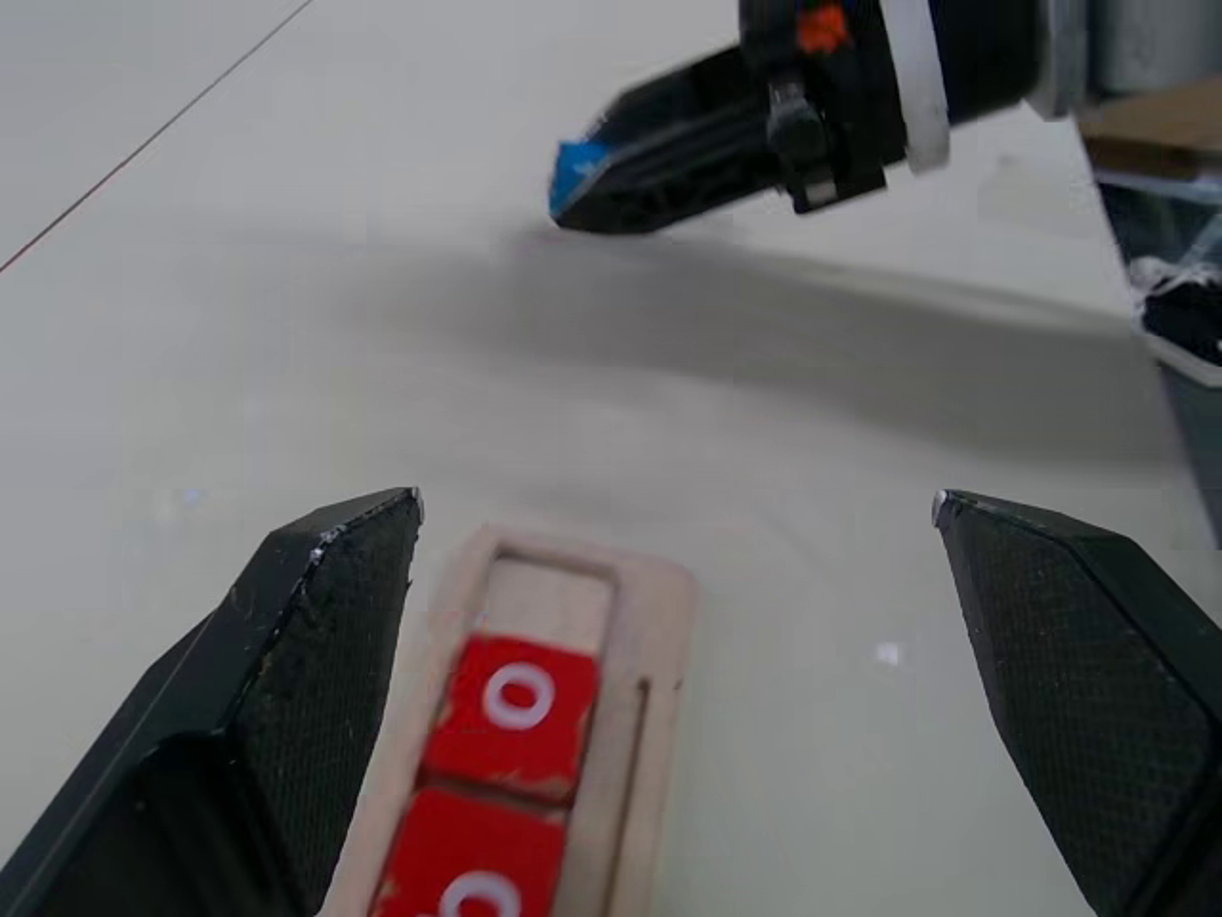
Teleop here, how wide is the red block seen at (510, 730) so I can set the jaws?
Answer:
roughly 3.1 cm
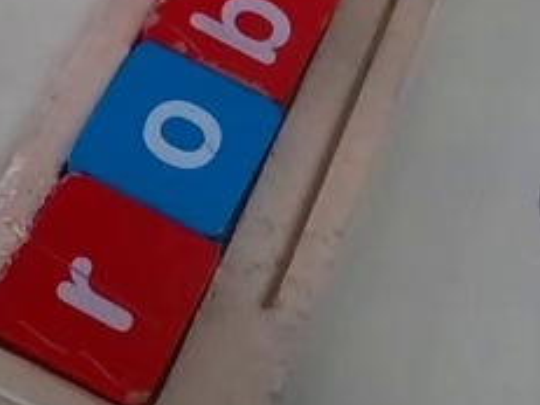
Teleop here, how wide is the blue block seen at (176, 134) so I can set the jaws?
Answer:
roughly 3.2 cm
